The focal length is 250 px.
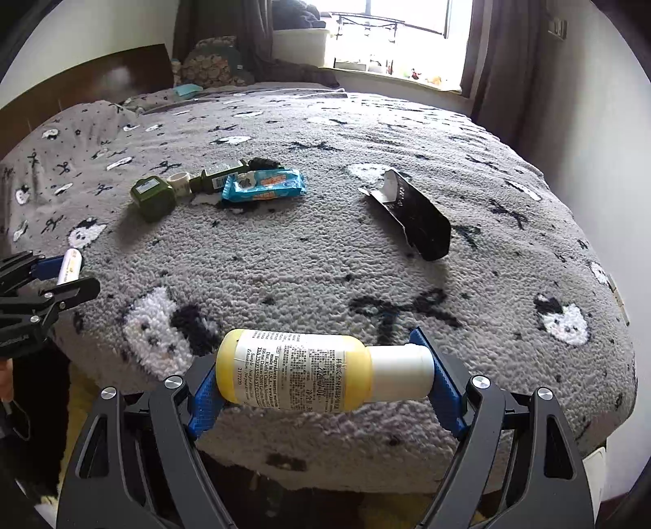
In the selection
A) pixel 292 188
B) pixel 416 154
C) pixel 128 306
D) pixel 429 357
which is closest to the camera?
pixel 429 357

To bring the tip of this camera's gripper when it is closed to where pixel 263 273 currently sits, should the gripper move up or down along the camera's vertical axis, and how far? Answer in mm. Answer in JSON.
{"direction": "up", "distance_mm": 32}

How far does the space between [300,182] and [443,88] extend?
65.39 inches

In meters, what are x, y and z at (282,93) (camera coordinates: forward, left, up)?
(0.924, 0.193, 0.783)

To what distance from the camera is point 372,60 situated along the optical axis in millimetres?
1563

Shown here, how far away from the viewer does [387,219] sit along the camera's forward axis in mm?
261

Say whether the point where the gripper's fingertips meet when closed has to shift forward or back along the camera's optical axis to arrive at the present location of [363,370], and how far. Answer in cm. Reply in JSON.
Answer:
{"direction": "back", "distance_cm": 4.5}

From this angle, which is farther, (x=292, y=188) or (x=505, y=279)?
(x=292, y=188)

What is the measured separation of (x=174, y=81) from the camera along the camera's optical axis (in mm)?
1165

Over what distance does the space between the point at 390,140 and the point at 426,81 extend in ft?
6.572

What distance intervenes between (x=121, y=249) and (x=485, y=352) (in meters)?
0.370

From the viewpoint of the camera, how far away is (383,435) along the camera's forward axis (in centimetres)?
12.4

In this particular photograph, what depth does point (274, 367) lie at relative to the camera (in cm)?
8.1

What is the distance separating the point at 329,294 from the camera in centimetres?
18.8

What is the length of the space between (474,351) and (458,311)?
37 millimetres

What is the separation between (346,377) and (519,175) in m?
0.644

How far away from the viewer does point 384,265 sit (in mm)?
211

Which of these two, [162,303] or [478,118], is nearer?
[162,303]

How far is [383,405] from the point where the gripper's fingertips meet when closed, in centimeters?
6.0

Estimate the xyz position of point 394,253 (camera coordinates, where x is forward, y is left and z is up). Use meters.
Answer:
(0.224, -0.063, 0.013)

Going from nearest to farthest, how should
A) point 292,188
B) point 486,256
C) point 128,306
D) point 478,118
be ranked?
1. point 128,306
2. point 486,256
3. point 292,188
4. point 478,118

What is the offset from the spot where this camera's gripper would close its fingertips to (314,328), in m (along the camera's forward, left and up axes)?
(0.038, 0.008, -0.005)

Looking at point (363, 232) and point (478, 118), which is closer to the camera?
point (363, 232)

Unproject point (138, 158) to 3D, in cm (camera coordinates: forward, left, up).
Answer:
(42.9, 44.1, 25.7)

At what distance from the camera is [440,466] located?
0.370 ft

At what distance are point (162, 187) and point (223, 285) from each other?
0.169 meters

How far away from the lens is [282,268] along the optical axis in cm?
20.5
